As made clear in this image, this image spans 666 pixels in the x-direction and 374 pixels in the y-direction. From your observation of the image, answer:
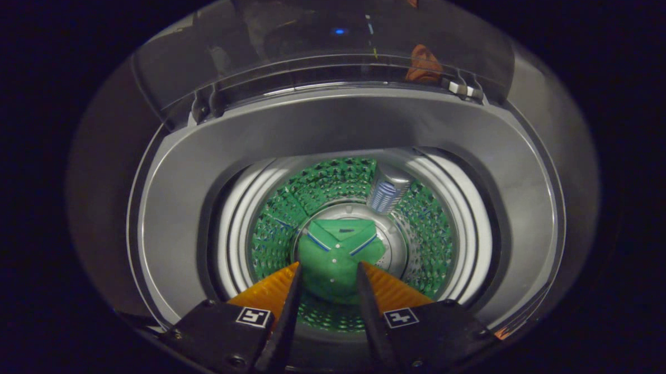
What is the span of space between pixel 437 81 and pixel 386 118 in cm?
7.6

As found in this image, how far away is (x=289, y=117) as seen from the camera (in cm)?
13.1

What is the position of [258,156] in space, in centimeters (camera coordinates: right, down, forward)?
(-6.9, -3.3, 15.5)

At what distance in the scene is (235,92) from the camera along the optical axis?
0.399 ft

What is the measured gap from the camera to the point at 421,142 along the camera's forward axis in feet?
0.493

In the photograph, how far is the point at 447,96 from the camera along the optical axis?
11.7 cm

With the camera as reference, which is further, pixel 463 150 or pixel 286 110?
pixel 463 150

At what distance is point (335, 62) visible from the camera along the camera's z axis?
112mm

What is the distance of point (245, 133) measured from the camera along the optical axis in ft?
0.449

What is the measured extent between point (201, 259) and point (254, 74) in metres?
0.203

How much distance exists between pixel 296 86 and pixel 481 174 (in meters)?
0.204

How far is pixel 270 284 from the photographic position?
0.105 meters

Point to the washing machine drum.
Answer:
(424, 238)

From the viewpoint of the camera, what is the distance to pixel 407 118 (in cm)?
13.4

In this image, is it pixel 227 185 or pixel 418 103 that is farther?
pixel 227 185

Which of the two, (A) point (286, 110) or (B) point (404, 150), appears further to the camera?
(B) point (404, 150)

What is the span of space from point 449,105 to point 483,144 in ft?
0.201

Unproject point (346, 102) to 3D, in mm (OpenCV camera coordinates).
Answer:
(10, -74, 122)
